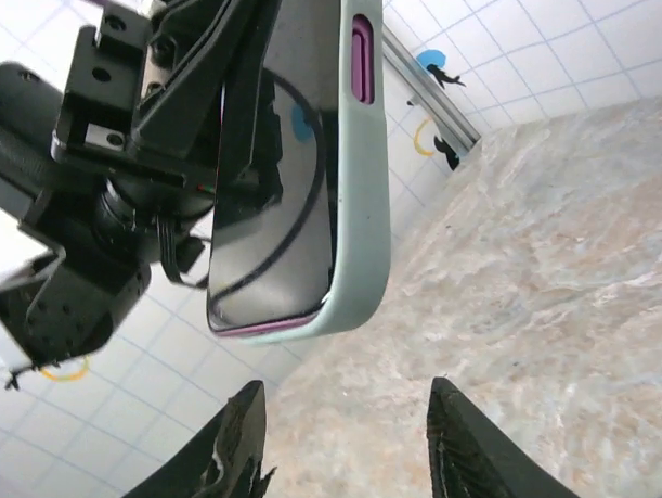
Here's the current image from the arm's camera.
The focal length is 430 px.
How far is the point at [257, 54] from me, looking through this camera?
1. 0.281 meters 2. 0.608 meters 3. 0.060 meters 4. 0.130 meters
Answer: 4
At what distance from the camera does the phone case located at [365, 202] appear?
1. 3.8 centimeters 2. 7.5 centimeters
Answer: 2
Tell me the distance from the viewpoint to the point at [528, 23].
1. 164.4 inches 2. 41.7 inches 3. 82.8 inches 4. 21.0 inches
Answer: 4
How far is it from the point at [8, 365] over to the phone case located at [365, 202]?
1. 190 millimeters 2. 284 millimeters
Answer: 2
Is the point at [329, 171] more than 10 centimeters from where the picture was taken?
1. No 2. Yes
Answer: 1
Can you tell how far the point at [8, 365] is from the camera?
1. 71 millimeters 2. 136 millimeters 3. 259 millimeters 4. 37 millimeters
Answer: 3
